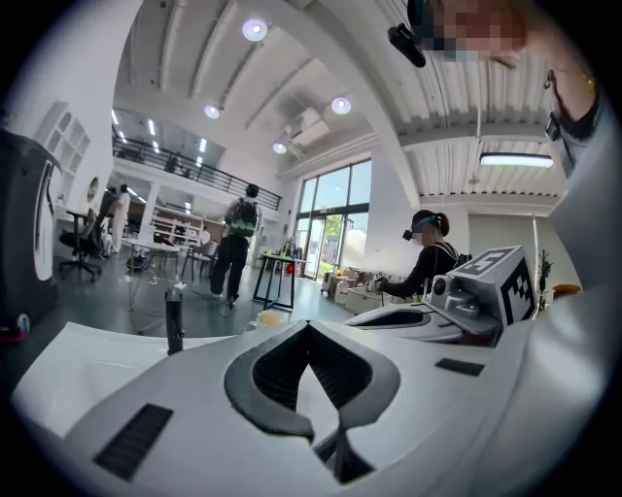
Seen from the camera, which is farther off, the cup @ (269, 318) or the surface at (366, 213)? From the camera's viewpoint, the farther of the cup @ (269, 318) and the surface at (366, 213) is the surface at (366, 213).
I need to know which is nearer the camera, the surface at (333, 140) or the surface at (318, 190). The nearer to the camera, of the surface at (333, 140) and the surface at (318, 190), is the surface at (333, 140).
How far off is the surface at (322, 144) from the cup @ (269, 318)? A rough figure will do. In the real scene, the cup @ (269, 318) and the surface at (322, 144) are separated by 21 feet, point to point.
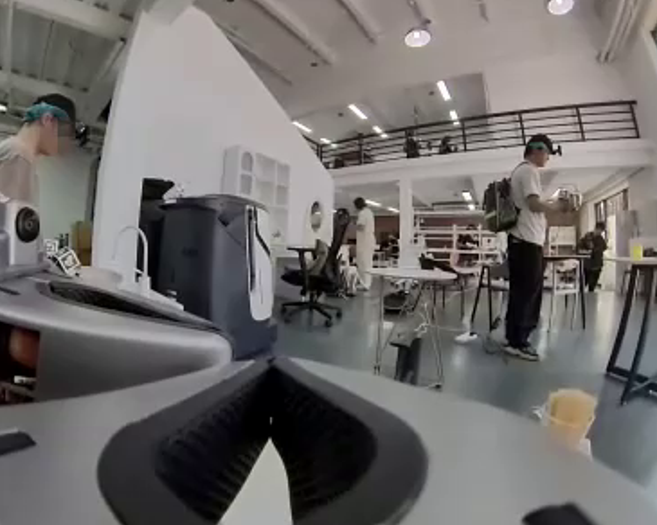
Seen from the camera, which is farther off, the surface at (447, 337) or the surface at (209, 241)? From the camera's viewpoint, the farther of the surface at (447, 337) and the surface at (209, 241) is the surface at (447, 337).
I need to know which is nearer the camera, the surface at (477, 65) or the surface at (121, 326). The nearer to the camera, of the surface at (477, 65) and the surface at (121, 326), is the surface at (121, 326).
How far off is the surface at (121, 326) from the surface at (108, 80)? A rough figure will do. In the real scene, the surface at (108, 80) and the surface at (121, 326) are separated by 11 feet, point to point.
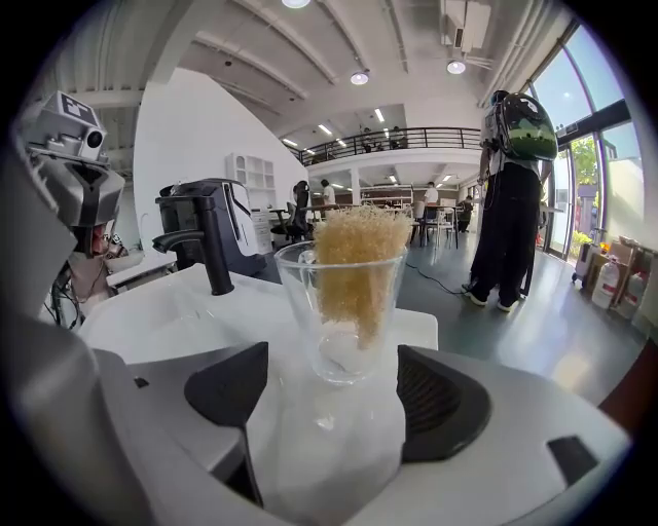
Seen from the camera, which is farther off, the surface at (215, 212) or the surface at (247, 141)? From the camera's viewpoint, the farther of the surface at (215, 212) and the surface at (247, 141) is the surface at (247, 141).
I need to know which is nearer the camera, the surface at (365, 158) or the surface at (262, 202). The nearer to the camera, of the surface at (365, 158) and the surface at (262, 202), is the surface at (262, 202).
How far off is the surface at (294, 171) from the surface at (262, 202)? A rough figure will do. In the real scene, the surface at (262, 202) and the surface at (294, 171) are separated by 5 feet, point to point.
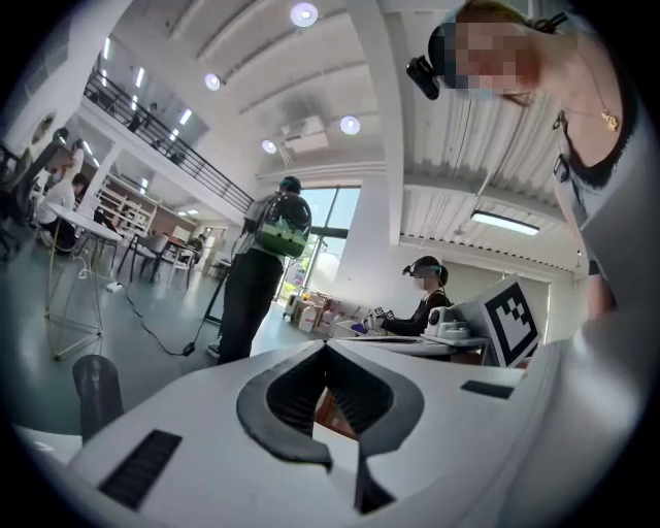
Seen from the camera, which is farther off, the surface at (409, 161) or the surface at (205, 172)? From the camera's viewpoint, the farther of the surface at (409, 161) and the surface at (205, 172) is the surface at (205, 172).
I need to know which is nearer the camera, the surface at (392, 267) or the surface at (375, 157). The nearer to the camera, of the surface at (392, 267) and the surface at (375, 157), is the surface at (392, 267).
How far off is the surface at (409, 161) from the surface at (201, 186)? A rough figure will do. In the real scene, the surface at (201, 186) and the surface at (409, 161) are separated by 20 feet, point to point.
